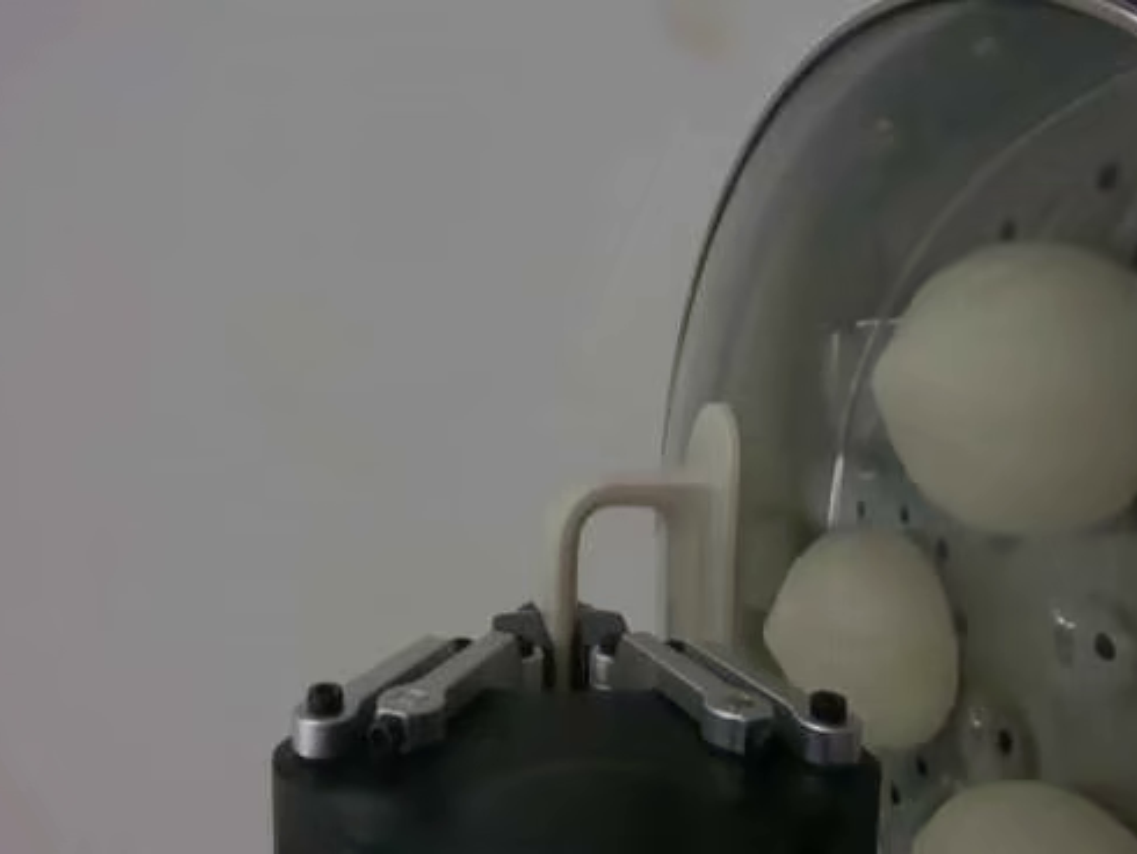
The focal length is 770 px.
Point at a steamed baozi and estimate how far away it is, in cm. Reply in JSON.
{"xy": [1029, 384], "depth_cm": 18.3}
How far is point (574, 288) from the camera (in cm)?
50.9
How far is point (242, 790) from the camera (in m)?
0.49
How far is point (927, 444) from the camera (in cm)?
20.7
